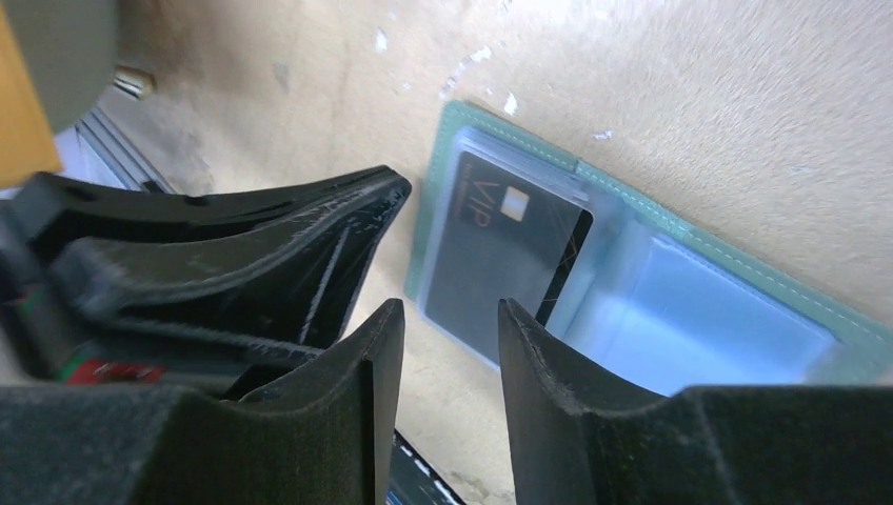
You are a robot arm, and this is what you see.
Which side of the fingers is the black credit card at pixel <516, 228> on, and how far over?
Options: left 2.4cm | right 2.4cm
right 2.4cm

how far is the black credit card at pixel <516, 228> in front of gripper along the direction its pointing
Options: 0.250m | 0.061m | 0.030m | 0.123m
0.030m

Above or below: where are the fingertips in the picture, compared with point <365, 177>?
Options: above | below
below

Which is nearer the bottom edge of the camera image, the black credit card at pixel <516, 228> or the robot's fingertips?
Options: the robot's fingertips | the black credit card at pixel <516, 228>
the robot's fingertips

